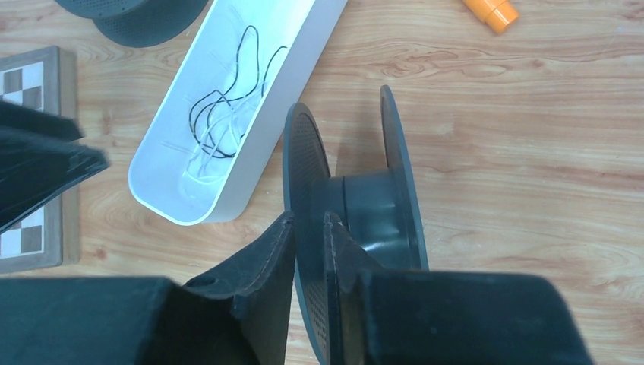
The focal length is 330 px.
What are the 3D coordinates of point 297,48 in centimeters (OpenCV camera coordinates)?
(-2.1, -12.8, 31.5)

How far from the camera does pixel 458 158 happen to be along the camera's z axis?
34.1cm

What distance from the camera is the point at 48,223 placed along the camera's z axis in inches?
15.57

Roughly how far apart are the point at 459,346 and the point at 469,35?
1.311 ft

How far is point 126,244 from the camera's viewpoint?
401mm

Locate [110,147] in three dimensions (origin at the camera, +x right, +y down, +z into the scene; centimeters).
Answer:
(-27.2, -4.4, 42.3)

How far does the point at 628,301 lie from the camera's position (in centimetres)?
29.7

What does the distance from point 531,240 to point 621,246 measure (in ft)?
0.25

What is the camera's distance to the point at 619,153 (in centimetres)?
31.4

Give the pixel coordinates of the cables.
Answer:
[210, 128]

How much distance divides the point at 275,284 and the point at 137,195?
27.6 cm

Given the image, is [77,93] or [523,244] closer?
[523,244]

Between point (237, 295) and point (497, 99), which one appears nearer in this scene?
point (237, 295)

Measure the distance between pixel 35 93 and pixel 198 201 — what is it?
27.4 centimetres

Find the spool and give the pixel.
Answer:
(364,205)

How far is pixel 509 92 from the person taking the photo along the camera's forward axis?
1.115ft

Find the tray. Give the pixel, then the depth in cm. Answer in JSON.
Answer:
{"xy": [258, 144], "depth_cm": 33.0}

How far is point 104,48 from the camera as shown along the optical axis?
445 mm

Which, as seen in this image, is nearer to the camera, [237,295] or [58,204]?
[237,295]

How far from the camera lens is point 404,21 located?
370 mm
